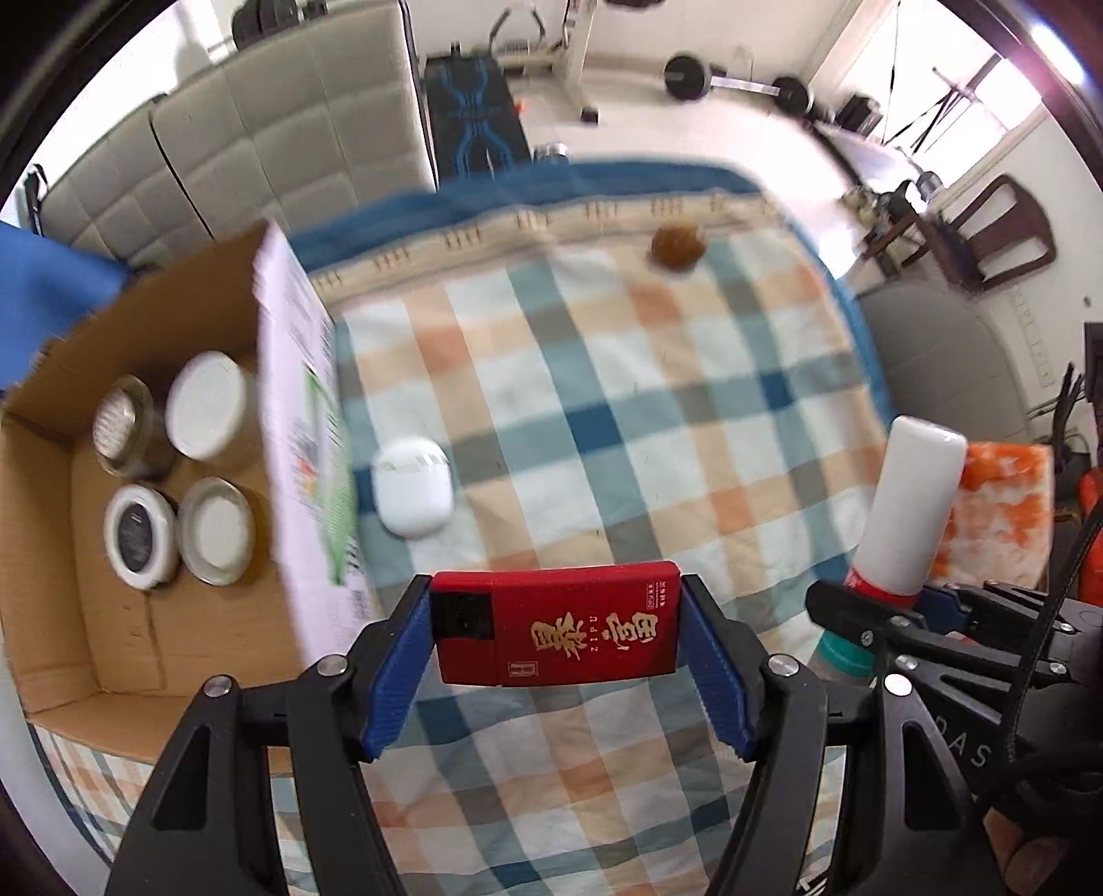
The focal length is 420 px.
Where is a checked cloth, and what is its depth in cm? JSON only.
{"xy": [621, 414], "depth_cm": 26.6}
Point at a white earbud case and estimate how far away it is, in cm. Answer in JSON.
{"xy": [412, 486], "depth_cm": 23.8}
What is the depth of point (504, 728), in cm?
22.2
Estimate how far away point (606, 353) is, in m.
0.270
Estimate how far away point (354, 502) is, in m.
0.239
